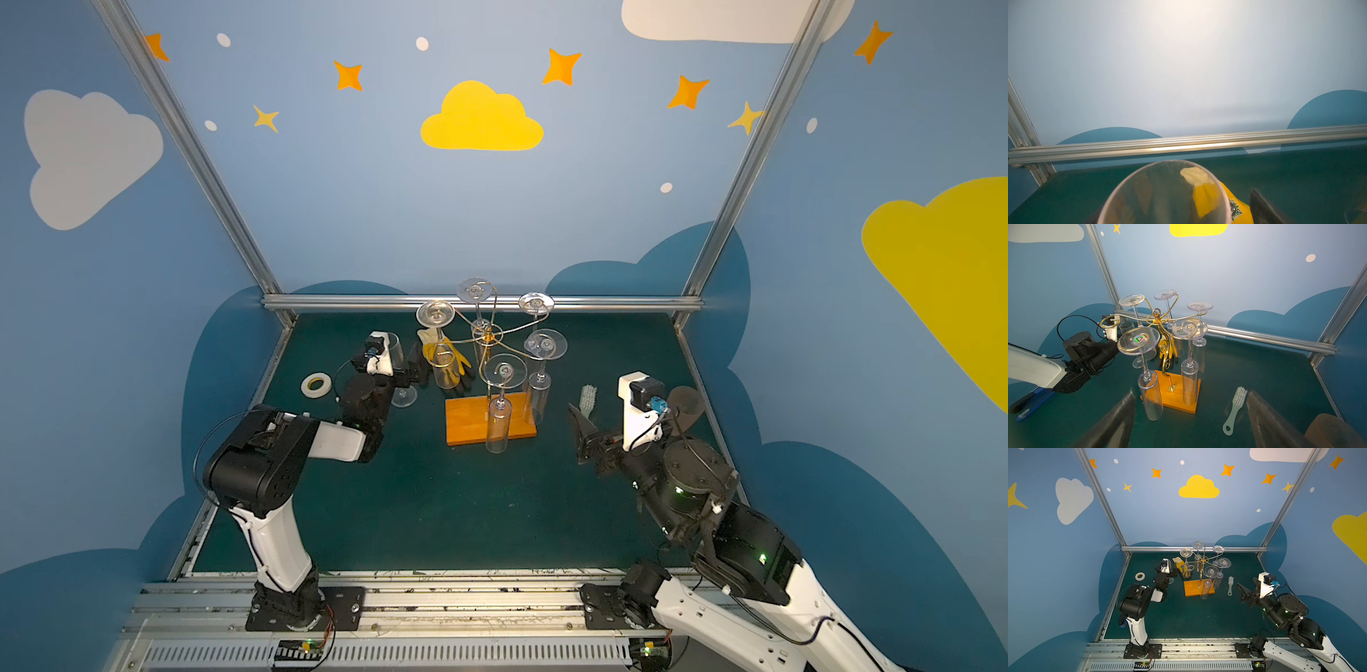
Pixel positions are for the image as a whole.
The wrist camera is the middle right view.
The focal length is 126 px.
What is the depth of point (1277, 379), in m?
0.520
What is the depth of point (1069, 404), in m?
0.484
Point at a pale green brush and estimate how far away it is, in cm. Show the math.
Pixel: (1235, 410)
Endpoints: (1226, 434), (1243, 387)
Apparent size = sqrt((1243 - 1226)^2 + (434 - 387)^2) = 50 px
Real size ≈ 16.3 cm
Depth = focal length * real size / apparent size = 126 * 16.3 / 50 = 41.1 cm
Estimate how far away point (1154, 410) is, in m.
0.320
